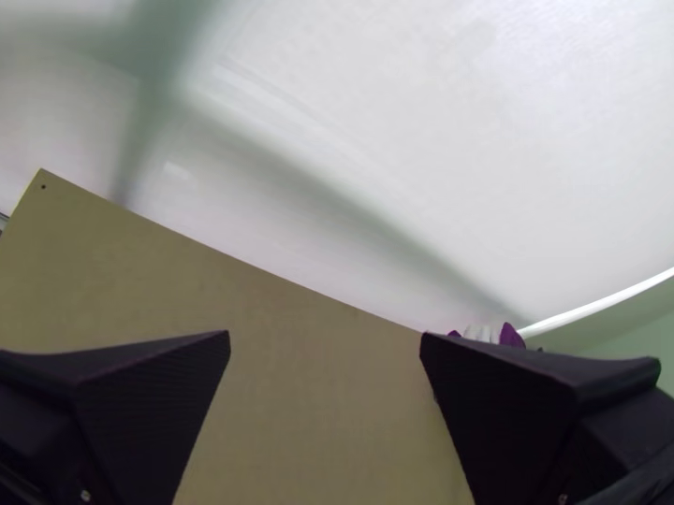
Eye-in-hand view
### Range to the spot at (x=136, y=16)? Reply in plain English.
The spot at (x=136, y=16) sits about 22.6 cm away.

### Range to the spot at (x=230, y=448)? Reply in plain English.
The spot at (x=230, y=448) sits about 35.4 cm away.

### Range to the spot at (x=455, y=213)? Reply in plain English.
The spot at (x=455, y=213) sits about 52.7 cm away.

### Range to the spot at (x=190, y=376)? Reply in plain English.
The spot at (x=190, y=376) sits about 7.6 cm away.

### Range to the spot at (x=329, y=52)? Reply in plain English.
The spot at (x=329, y=52) sits about 30.0 cm away.

